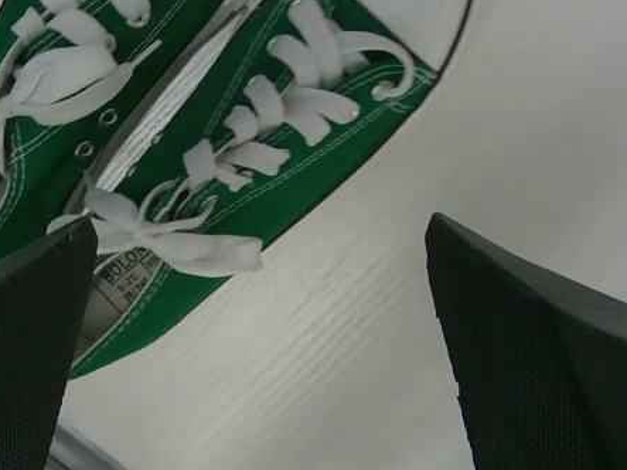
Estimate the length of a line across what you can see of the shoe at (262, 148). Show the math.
Actual span ≈ 7.4 cm
Endpoints: (198, 84), (317, 203)
Span in the image = sqrt((317 - 198)^2 + (203 - 84)^2) = 168 px
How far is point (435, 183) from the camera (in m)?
0.28
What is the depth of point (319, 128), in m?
0.22
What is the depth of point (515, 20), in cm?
26.9
